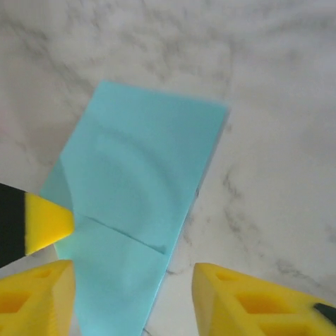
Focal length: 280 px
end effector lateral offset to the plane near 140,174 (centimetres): 0.3 right
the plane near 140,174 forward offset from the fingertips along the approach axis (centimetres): 10.1
